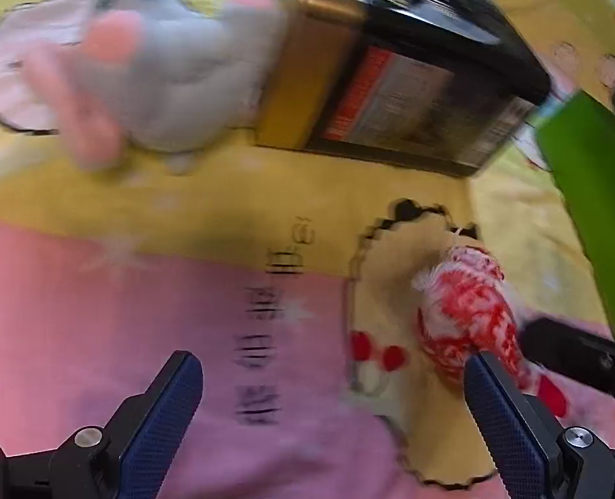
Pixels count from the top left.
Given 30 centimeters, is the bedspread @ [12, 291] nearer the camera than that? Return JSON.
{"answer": true}
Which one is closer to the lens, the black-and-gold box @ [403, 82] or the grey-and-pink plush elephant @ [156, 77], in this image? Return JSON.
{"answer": "grey-and-pink plush elephant"}
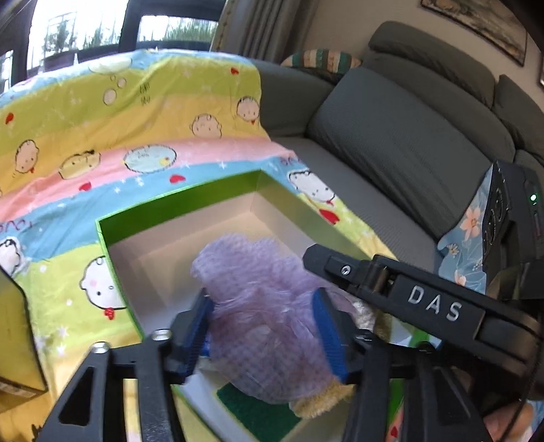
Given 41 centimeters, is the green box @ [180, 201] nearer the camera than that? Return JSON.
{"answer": true}
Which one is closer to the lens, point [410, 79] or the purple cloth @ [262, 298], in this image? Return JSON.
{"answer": "purple cloth @ [262, 298]"}
